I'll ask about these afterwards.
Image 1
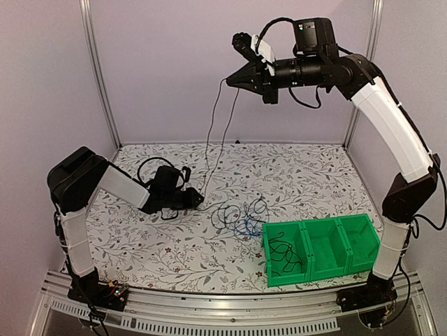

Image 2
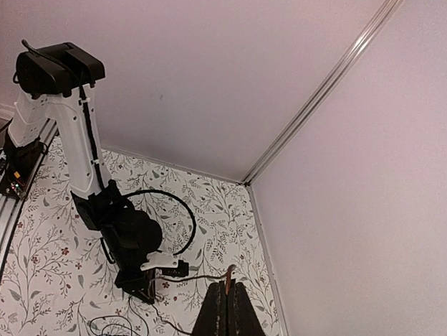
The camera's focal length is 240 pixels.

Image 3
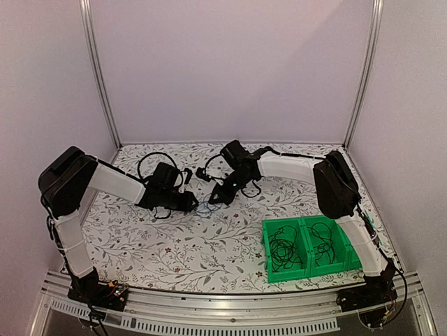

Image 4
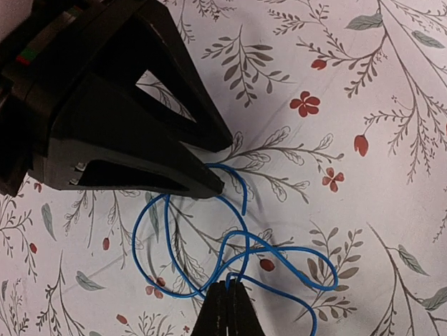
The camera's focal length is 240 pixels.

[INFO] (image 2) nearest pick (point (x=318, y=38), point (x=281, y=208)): point (x=318, y=38)
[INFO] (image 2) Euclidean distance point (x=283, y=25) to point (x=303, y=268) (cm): 66.9
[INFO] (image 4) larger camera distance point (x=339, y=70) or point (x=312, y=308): point (x=339, y=70)
